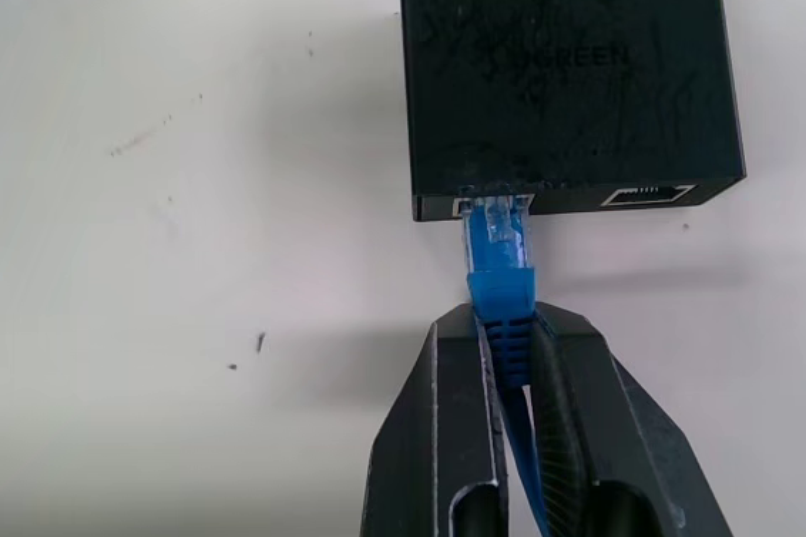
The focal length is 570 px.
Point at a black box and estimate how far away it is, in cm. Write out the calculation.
Position in the image: (568, 71)
Endpoints: (408, 86), (729, 68)
Size in the image = √((729 - 408)² + (86 - 68)²) = 322 px
Real size ≈ 5.1 cm
Depth = focal length · real size / size in the image = 570 · 5.1 / 322 = 9.0 cm
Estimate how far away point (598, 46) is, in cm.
8.7
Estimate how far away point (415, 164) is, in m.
0.086
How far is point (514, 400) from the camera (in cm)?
9.2
